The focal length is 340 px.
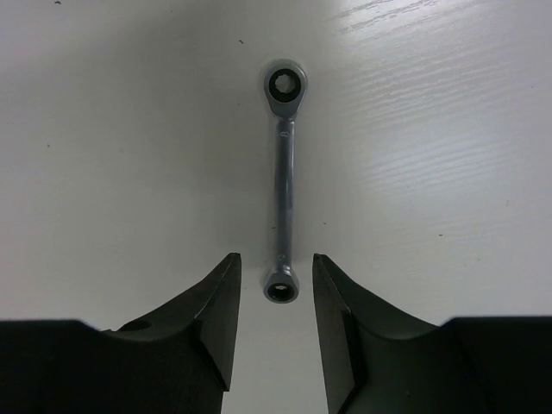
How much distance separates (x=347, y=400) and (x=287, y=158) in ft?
0.366

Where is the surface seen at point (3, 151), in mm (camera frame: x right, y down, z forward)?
(-138, -30, 166)

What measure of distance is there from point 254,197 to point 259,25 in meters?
0.079

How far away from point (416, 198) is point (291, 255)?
74mm

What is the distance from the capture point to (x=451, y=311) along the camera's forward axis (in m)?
0.216

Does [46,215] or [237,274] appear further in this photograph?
[46,215]

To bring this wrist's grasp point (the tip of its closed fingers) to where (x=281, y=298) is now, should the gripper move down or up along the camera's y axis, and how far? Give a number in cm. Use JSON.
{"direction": "down", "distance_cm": 3.1}

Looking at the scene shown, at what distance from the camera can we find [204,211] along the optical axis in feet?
0.598

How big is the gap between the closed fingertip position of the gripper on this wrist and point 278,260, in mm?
48

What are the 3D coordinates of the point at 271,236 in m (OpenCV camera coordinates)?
(-0.006, 0.014, 0.189)

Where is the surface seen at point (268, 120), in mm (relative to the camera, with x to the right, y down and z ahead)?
(-6, -41, 154)

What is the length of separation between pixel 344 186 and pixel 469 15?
86mm

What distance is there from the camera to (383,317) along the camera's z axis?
0.247ft

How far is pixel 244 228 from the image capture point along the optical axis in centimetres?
18.8

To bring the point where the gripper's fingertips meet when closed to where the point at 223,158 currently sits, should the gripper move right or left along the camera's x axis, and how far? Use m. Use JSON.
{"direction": "left", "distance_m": 0.026}

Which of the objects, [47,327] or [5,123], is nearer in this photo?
[47,327]

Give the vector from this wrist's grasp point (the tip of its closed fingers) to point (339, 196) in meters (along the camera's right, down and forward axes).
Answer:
(0.032, -0.029, 0.025)

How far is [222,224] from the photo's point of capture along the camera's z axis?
0.187 metres

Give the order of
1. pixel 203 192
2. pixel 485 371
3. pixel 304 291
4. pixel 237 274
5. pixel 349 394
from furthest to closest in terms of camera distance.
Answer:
pixel 304 291 > pixel 203 192 > pixel 237 274 > pixel 349 394 > pixel 485 371

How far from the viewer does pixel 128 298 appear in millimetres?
222

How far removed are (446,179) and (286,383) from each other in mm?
198

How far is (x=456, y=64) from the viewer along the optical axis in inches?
5.43

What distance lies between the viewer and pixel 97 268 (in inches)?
8.18

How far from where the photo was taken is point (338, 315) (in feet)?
0.266

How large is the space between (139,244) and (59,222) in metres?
0.045

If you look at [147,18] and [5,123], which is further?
[5,123]

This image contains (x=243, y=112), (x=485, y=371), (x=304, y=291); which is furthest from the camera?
(x=304, y=291)
